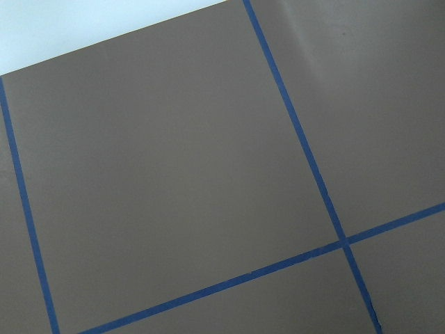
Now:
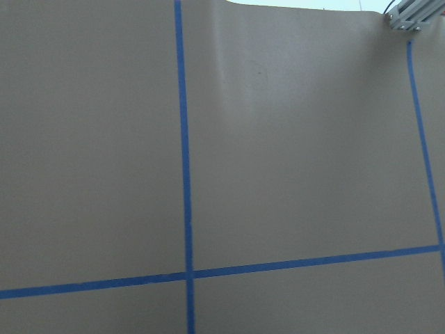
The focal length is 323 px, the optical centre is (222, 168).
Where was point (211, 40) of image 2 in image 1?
[287, 20]
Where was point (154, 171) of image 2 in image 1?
[278, 158]
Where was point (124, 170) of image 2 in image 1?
[252, 165]
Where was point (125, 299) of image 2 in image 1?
[293, 278]
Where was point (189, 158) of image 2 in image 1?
[306, 136]
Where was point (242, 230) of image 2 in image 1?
[380, 188]
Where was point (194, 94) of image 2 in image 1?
[289, 76]
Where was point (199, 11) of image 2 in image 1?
out of view
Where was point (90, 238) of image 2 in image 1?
[245, 232]
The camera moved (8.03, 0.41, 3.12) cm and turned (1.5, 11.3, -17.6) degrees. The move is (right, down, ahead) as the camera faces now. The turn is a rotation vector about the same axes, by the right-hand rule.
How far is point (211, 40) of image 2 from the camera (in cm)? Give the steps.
Same point in image 1: (287, 20)
Lens distortion: small
With the camera's turn undone = (287, 20) rotated by (-1.5, -11.3, 17.6) degrees = (261, 50)
Parallax in x = 261 - 211 = 50 px
Pixels from centre = 261 - 222 = 39 px
Depth = (focal length × move right - pixels from centre × move ahead) / parallax = (323 × 8.03 - 39 × 3.12) / 50 = (2593.69 - 121.68) / 50 = 2472.01 / 50 = 49.4 cm
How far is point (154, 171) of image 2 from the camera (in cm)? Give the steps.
Same point in image 1: (278, 158)
Lens distortion: small
With the camera's turn undone = (278, 158) rotated by (-1.5, -11.3, 17.6) degrees = (214, 174)
Parallax in x = 214 - 154 = 60 px
Pixels from centre = 214 - 222 = -8 px
Depth = (focal length × move right - pixels from centre × move ahead) / parallax = (323 × 8.03 - (-8) × 3.12) / 60 = (2593.69 - (-24.96)) / 60 = 2618.65 / 60 = 43.6 cm
